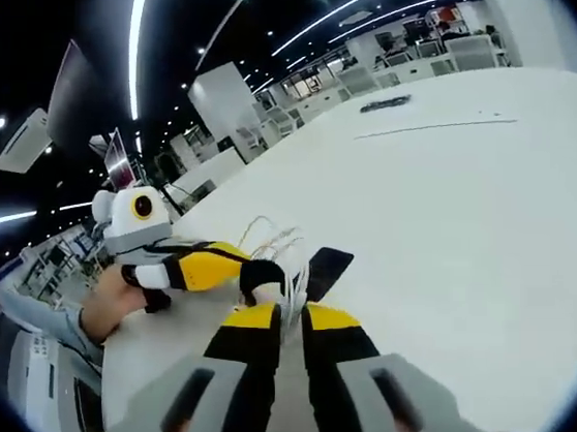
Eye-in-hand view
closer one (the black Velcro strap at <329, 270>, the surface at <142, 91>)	black Velcro strap at <329, 270>
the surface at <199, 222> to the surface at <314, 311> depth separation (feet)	1
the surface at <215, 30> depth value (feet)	8
